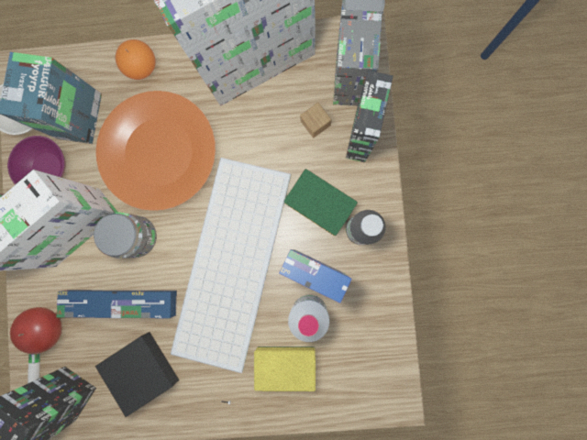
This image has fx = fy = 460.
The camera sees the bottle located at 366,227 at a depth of 65 cm.
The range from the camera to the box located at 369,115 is 63 cm.
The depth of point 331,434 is 146 cm.
